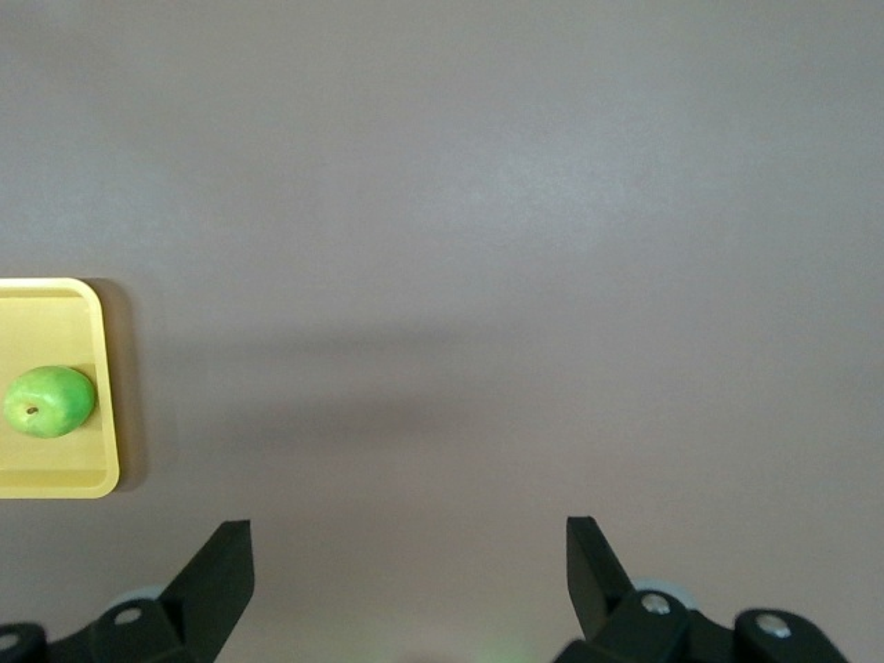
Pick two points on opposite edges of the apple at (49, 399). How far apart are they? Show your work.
Physical size ≈ 7.8 cm
Edges: (49, 366), (49, 437)
Size in the image = 437 − 366 = 71 px
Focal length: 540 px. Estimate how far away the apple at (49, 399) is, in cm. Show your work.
Distance = focal length × physical size ÷ size in the image = 540 × 7.8 ÷ 71 = 59.3 cm
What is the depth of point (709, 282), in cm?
59.7
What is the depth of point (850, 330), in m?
0.599
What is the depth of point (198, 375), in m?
0.637
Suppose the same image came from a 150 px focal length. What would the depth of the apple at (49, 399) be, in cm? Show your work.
Distance = focal length × physical size ÷ size in the image = 150 × 7.8 ÷ 71 = 16.5 cm
